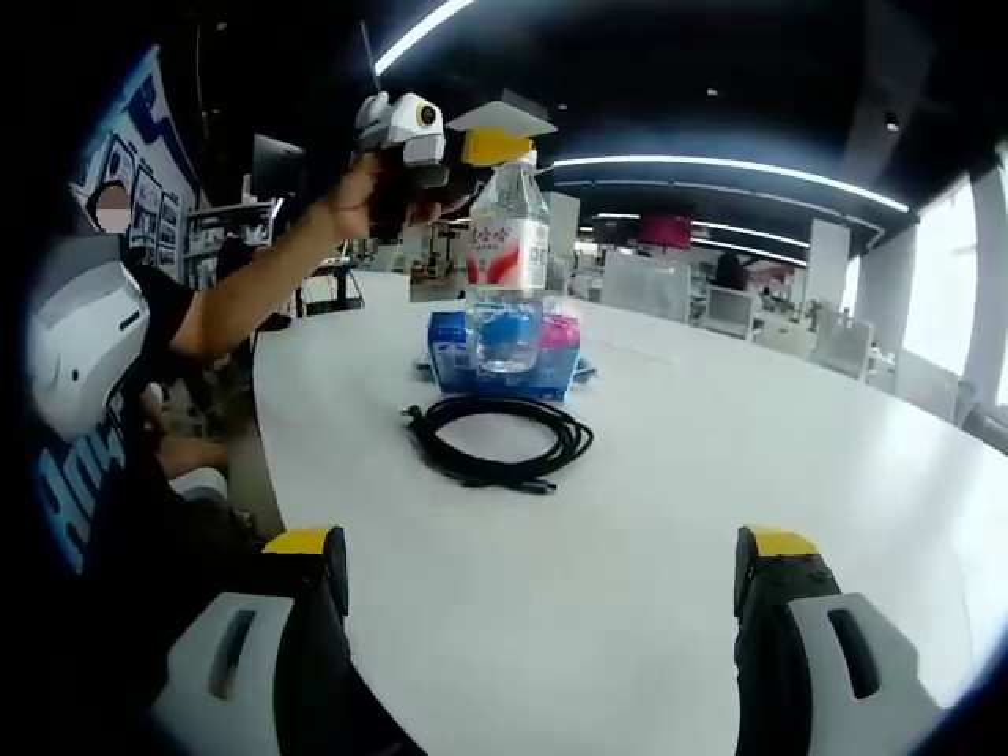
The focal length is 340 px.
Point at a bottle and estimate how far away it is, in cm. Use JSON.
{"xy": [509, 213], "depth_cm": 21.3}
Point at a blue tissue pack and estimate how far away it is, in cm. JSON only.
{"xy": [547, 381], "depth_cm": 32.1}
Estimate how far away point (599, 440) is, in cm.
28.9
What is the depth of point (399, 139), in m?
0.220
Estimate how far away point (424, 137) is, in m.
0.195
